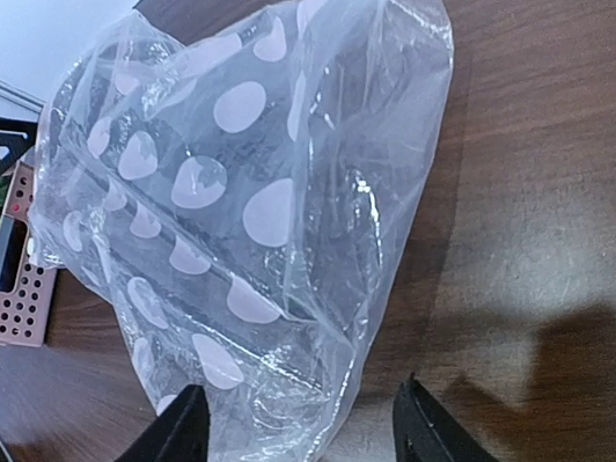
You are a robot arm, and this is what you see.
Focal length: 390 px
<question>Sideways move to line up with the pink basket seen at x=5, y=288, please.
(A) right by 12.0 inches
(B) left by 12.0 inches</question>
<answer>(B)</answer>
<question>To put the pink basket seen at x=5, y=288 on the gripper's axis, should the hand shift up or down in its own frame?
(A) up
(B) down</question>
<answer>(B)</answer>
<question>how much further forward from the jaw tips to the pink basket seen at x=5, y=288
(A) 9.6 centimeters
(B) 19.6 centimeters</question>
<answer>(B)</answer>
